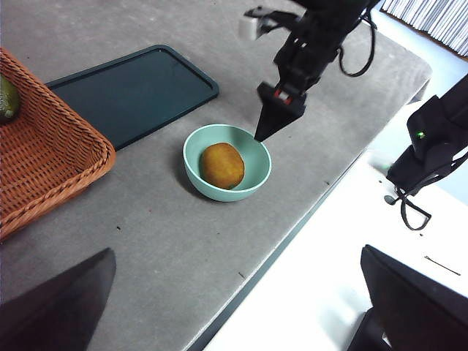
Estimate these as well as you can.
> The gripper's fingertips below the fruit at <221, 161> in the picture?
yes
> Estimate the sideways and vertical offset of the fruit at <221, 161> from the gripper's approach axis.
left 2.5 cm, down 6.6 cm
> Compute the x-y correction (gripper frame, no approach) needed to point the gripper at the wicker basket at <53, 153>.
left 24.0 cm, down 5.2 cm
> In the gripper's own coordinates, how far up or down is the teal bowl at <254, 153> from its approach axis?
down 6.6 cm
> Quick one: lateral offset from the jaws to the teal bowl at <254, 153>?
right 2.0 cm
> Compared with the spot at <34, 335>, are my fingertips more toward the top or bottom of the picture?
top
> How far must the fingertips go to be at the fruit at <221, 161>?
approximately 32.7 cm
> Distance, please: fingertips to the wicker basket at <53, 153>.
approximately 39.3 cm
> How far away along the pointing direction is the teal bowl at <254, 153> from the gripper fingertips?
approximately 35.6 cm
